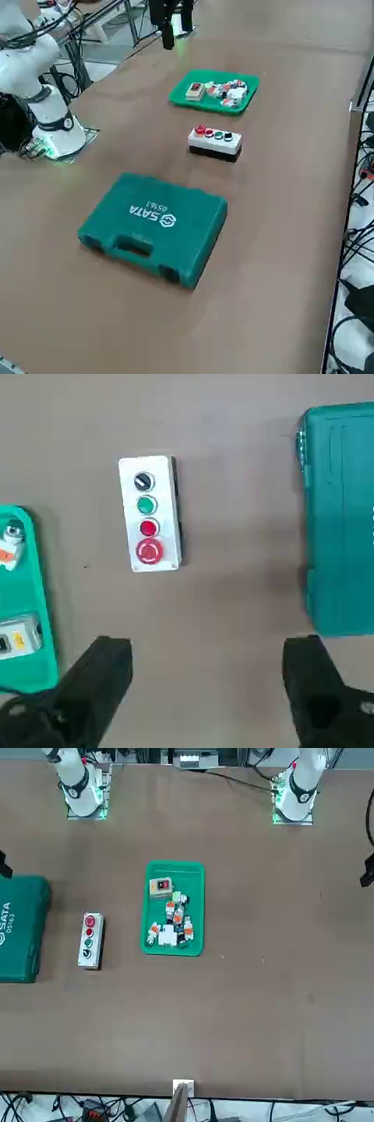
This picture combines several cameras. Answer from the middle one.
To fit around the red emergency stop button @ column 148, row 550, the fingers should spread 38mm.
